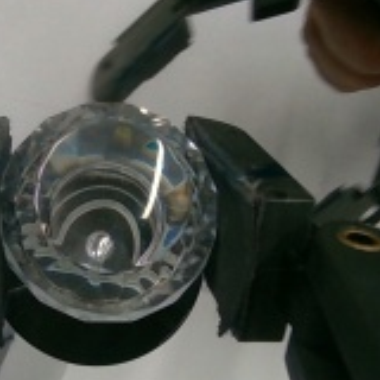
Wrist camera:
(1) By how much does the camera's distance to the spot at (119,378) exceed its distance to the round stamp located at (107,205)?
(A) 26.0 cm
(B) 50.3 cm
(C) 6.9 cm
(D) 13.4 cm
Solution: (D)
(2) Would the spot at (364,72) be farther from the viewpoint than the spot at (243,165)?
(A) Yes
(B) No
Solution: (A)
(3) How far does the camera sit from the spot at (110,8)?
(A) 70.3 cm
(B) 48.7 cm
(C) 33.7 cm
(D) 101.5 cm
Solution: (C)
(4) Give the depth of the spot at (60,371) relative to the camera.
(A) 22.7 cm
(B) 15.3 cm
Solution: (A)
